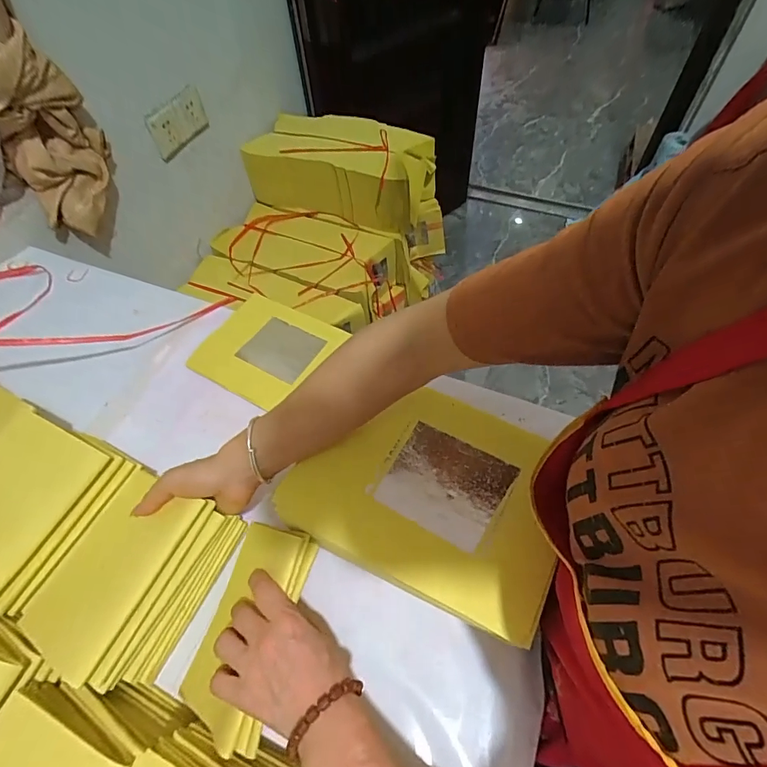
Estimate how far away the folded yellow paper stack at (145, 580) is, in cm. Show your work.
Endpoints: (193, 499), (73, 687)
True size ≈ 21.7 cm
Apparent size = √((193 − 73)² + (687 − 499)²) = 223 px
Focal length ≈ 430 px
Distance from the camera = focal length × true size / apparent size = 430 × 21.7 / 223 = 41.8 cm
